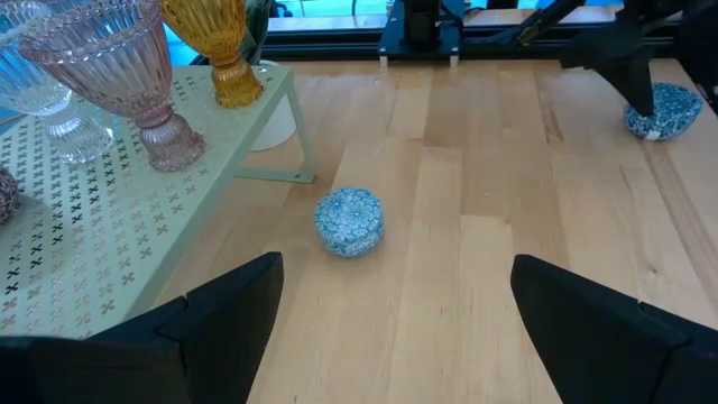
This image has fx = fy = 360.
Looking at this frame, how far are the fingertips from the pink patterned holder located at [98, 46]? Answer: around 176 mm
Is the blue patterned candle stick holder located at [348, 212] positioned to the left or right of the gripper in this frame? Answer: left
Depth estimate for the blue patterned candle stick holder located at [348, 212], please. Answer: around 324 mm
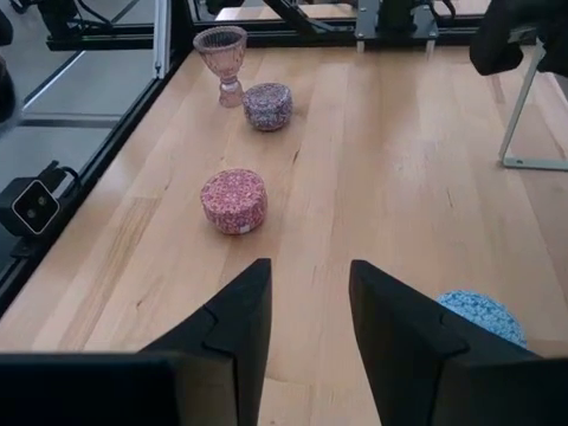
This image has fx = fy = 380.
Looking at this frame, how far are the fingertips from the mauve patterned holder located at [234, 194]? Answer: around 260 mm
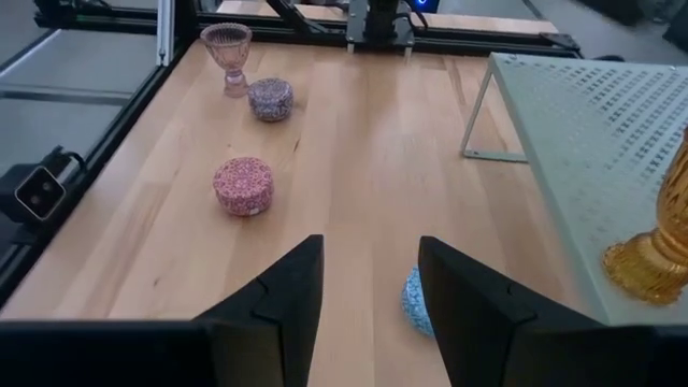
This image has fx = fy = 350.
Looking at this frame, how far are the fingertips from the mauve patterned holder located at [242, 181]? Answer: around 285 mm
